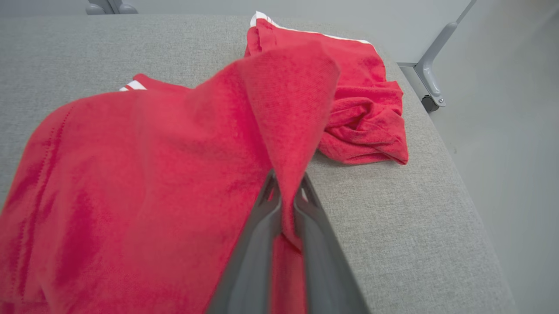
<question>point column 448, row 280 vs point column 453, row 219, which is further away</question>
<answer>point column 453, row 219</answer>
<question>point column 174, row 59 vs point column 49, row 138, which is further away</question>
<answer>point column 174, row 59</answer>
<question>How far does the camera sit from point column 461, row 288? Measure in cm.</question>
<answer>about 16.8 cm</answer>
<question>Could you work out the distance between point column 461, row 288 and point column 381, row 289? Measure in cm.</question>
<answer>about 7.3 cm</answer>
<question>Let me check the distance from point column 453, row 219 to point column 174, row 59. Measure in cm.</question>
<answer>about 33.2 cm</answer>
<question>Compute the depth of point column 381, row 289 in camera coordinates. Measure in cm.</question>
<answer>about 16.0 cm</answer>
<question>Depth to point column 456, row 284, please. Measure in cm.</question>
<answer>about 16.9 cm</answer>
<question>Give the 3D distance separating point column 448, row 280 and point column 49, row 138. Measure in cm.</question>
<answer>about 31.8 cm</answer>
